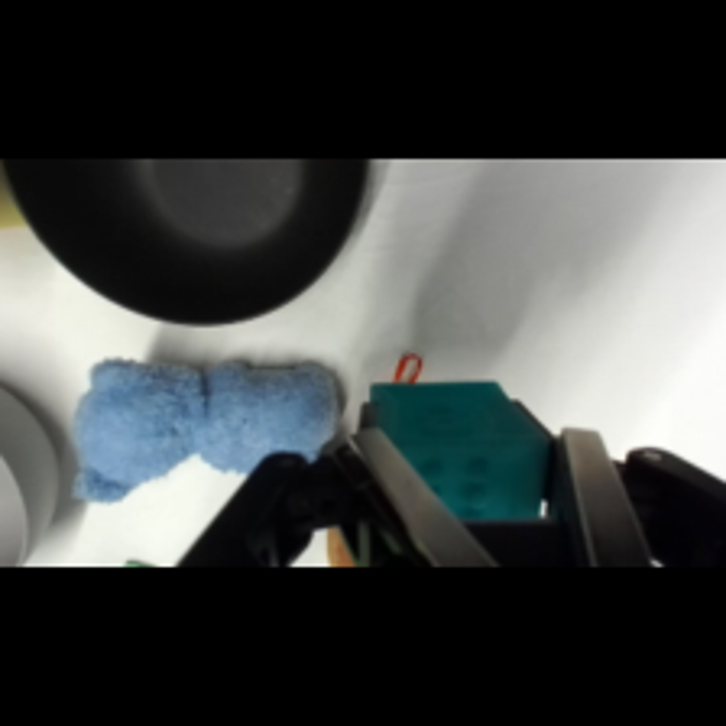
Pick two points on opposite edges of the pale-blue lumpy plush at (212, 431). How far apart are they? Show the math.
Physical span ~ 13.8 cm
Endpoints: (76, 431), (335, 431)
Apparent span = 335 - 76 = 259 px
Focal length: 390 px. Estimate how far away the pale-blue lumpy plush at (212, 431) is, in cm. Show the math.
Distance from the camera = focal length * physical span / apparent span = 390 * 13.8 / 259 = 20.8 cm
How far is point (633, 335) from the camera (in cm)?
26.3
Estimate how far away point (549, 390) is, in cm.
27.3
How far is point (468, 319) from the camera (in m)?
0.261
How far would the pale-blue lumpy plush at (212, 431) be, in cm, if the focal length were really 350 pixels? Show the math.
Distance from the camera = focal length * physical span / apparent span = 350 * 13.8 / 259 = 18.6 cm
